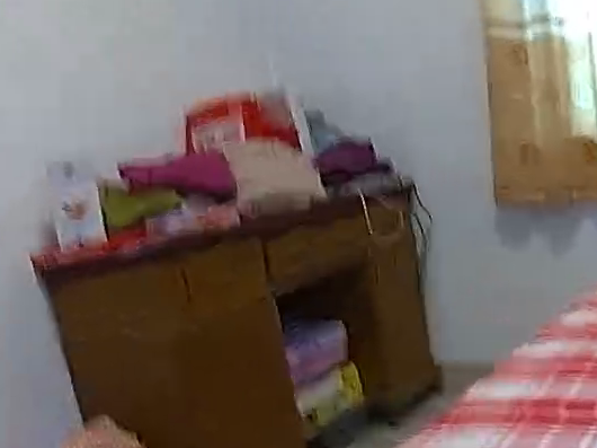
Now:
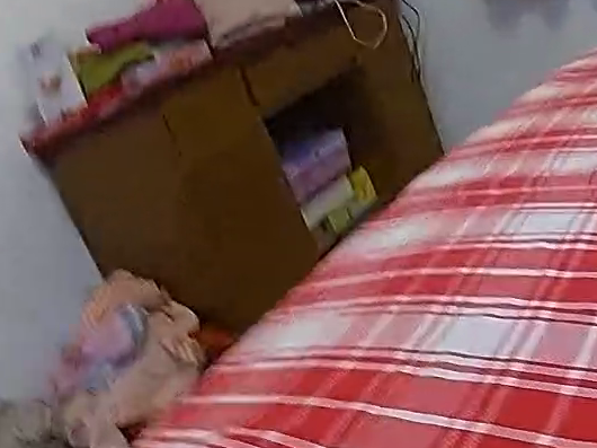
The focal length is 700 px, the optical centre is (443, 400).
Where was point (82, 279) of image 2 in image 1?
[65, 417]
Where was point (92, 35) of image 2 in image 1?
[125, 170]
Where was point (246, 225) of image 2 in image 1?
[241, 400]
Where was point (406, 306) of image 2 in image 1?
out of view
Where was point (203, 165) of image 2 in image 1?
[211, 330]
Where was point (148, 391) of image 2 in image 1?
out of view
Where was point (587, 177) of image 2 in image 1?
out of view
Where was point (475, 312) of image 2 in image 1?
out of view
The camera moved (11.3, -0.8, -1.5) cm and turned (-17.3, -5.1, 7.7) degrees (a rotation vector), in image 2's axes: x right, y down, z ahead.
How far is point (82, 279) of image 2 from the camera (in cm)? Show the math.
Same point in image 1: (65, 417)
Lens distortion: too large to triangulate
Depth ≈ 182.8 cm
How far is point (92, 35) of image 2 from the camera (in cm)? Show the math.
Same point in image 1: (125, 170)
Lens distortion: too large to triangulate
Depth ≈ 149.3 cm
